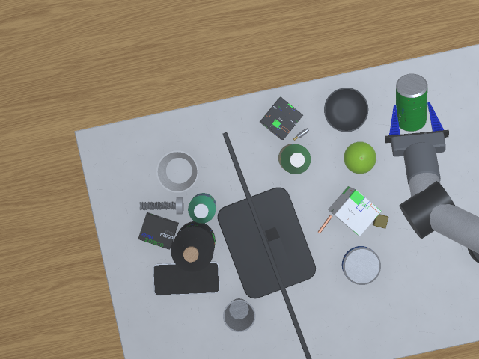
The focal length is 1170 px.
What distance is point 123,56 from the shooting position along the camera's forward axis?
3.35m

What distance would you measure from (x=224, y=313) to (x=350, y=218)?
35.1cm

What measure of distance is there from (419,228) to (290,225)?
0.41 m

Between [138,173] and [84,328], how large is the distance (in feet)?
2.96

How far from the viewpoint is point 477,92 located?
8.605 feet

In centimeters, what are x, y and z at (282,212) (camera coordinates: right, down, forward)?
(9.6, 7.5, 262.0)

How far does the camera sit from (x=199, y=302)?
263.7 cm

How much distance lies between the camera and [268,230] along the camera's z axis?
2.59 meters

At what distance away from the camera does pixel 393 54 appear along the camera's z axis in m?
3.35

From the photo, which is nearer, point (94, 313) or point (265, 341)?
point (265, 341)

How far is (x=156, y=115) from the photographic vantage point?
8.598 feet

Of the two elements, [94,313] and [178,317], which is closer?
[178,317]

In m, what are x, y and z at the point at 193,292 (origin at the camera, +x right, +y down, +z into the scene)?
(-0.103, 0.255, 2.628)

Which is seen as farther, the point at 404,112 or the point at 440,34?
the point at 440,34

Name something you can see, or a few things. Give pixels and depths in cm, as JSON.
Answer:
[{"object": "bottle", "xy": [193, 247], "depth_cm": 232.6}, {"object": "box", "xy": [281, 118], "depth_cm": 249.8}]

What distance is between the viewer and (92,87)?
335.2cm

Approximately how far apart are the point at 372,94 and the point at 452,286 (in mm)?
470

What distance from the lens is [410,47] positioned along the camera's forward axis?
132.01 inches
